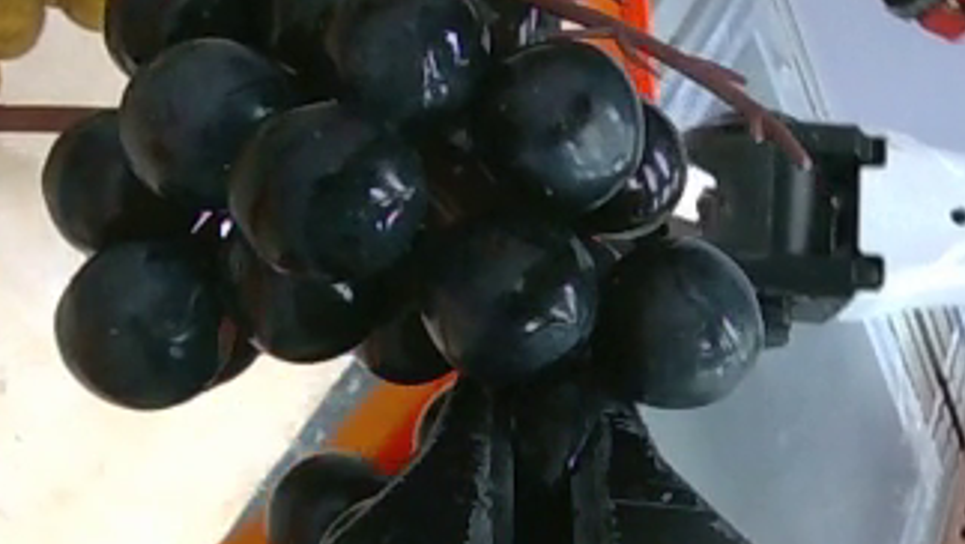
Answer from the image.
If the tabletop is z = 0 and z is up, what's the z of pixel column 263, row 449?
0.0 centimeters.
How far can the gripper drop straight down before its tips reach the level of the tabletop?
22.6 centimeters.
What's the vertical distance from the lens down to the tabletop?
31.3 centimeters.
